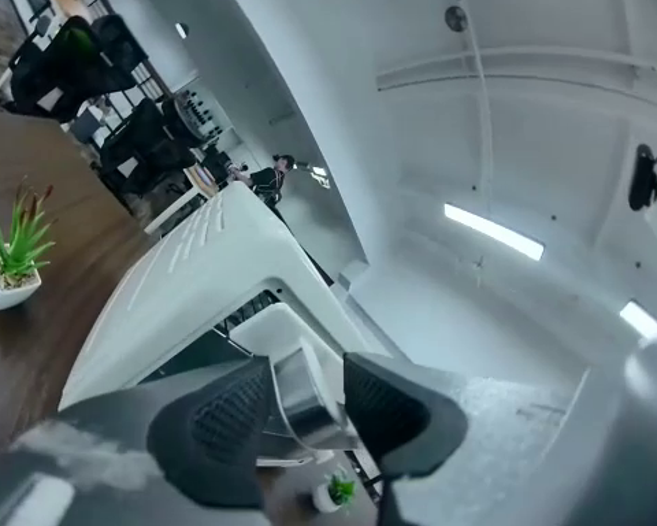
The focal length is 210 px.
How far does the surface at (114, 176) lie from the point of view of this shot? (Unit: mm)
About 926mm
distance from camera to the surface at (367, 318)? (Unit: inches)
About 134.9in
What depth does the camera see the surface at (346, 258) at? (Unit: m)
About 4.110m
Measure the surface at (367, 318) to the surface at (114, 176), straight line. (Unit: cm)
About 363.3cm
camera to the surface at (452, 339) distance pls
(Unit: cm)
About 266.5cm
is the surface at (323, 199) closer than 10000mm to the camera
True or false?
True
